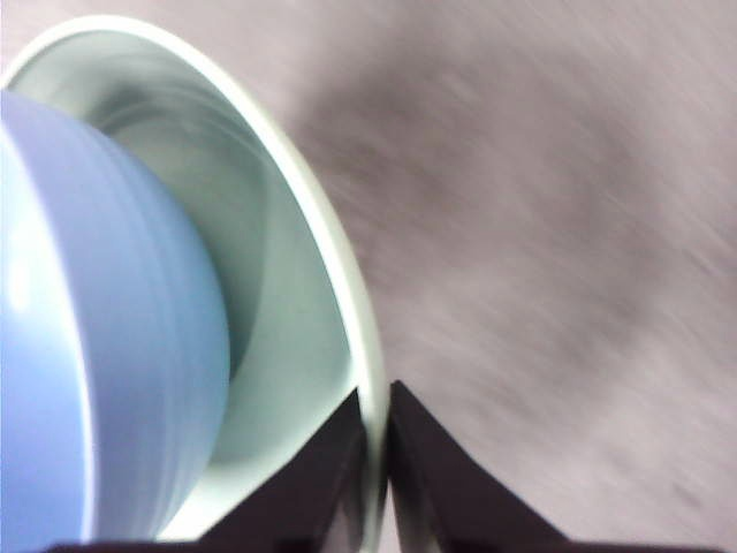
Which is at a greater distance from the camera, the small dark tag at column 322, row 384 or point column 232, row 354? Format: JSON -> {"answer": null}
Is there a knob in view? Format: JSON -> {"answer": false}
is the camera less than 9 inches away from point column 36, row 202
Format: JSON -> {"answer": true}
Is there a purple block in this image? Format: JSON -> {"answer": false}
